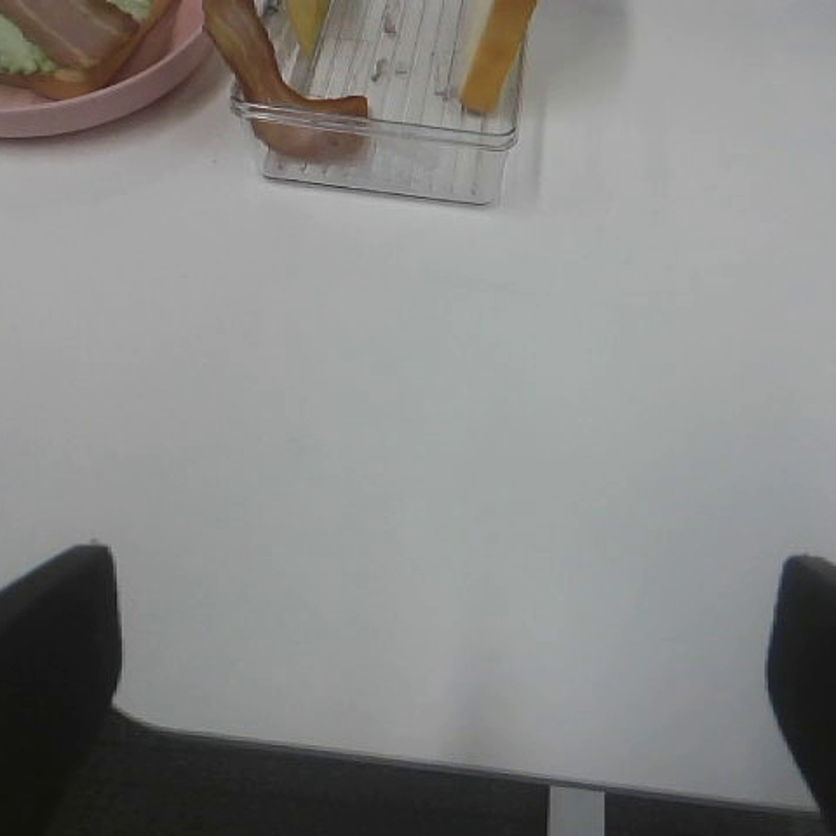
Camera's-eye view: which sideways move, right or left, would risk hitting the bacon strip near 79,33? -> Left.
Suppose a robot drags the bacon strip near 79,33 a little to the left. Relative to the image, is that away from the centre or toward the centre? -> Away from the centre.
